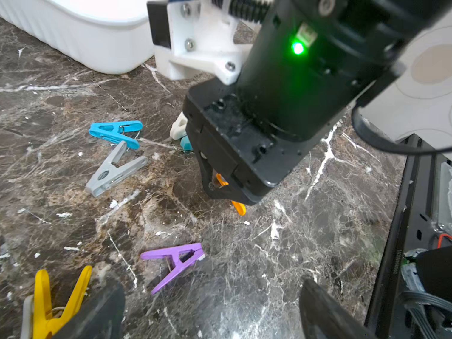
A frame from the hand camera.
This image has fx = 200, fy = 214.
On which side, left or right, of the fingers is the purple clothespin seen at 174,263?

Left.

By how much should the gripper move forward to bring its tips level with the purple clothespin seen at 174,263?

Roughly 4.8 centimetres.

